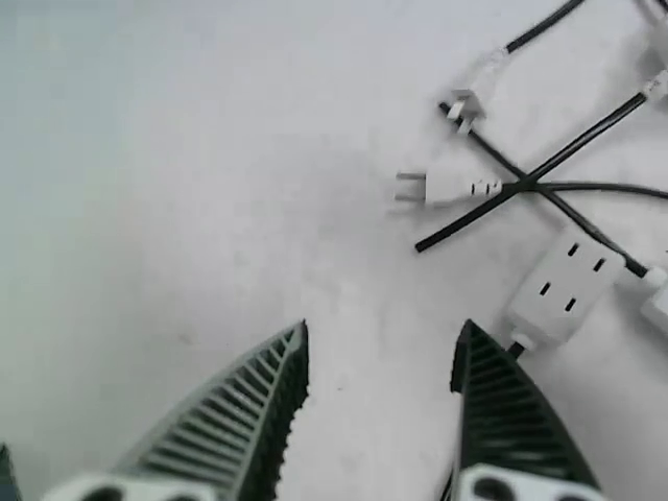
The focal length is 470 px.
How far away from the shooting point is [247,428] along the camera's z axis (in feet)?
0.30

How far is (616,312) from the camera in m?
0.22

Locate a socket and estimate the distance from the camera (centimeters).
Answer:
(569, 287), 21.3 centimeters

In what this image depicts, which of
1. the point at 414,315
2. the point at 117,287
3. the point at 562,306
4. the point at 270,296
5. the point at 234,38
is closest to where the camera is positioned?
the point at 562,306

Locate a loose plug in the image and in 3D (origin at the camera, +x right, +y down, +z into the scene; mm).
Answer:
(449, 188), at (59, -31, 242)

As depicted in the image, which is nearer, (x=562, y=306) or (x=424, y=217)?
(x=562, y=306)

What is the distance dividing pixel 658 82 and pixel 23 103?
403 millimetres

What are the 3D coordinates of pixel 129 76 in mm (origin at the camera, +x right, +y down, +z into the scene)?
(-141, -119, 327)

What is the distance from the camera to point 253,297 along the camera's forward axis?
0.860 ft

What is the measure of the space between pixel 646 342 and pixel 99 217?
1.012 feet

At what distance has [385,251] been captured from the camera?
25.1 cm

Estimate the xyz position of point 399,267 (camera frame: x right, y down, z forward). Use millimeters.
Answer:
(34, 10, 247)

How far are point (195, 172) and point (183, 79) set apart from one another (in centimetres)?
7.1

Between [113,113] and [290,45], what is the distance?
0.424 feet

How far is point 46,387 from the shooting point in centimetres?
27.9

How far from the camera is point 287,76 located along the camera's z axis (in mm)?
296

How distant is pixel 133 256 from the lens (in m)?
0.29

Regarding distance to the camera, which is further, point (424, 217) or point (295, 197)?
point (295, 197)

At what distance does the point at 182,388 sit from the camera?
25.8cm
